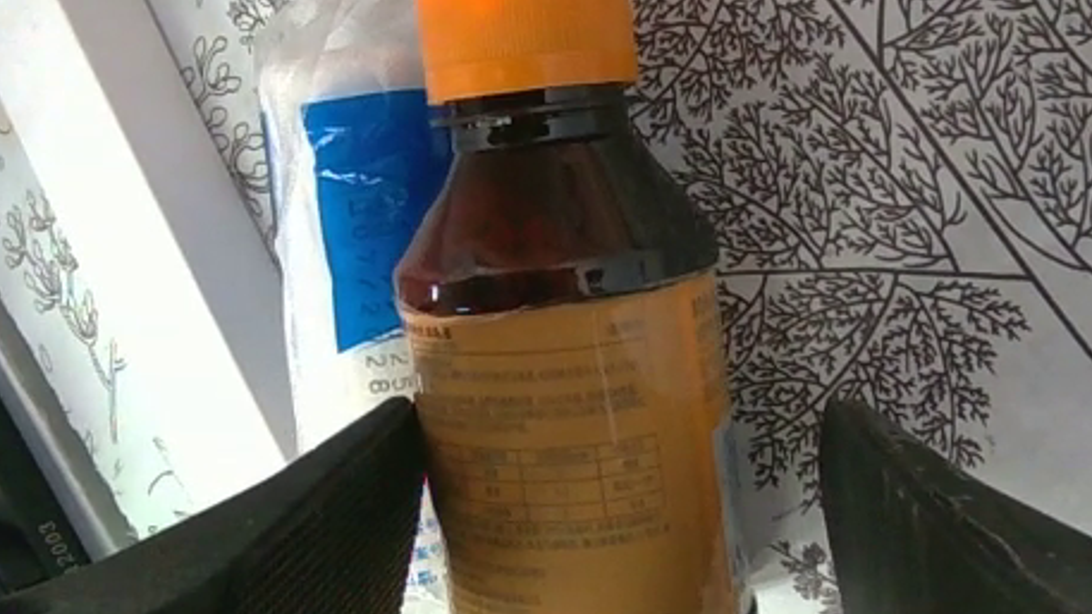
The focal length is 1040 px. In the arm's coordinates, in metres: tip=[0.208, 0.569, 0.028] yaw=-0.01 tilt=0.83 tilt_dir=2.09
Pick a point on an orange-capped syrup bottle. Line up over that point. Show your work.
Orange-capped syrup bottle: pixel (557, 266)
Where the gripper would land: (623, 416)
Gap right in the picture ≈ 0.003 m
Gap up in the picture ≈ 0.025 m
Picture right, in the arm's axes = (cos(yaw), sin(yaw)) = (cos(-0.01), sin(-0.01)) = (1.000, -0.010)
Picture up, in the arm's axes = (-sin(yaw), cos(yaw)) = (0.010, 1.000)
Move = gap right * picture right + gap up * picture up = 0.003 * (1.000, -0.010) + 0.025 * (0.010, 1.000) = (0.003, 0.025) m
Goal = tip + move = (0.208, 0.569) + (0.003, 0.025) = (0.211, 0.594) m
Length of the move = sqrt(0.003^2 + 0.025^2) = 0.025 m
Lined up before the move (within 0.02 m)? 0.025 >= 0.02, so no
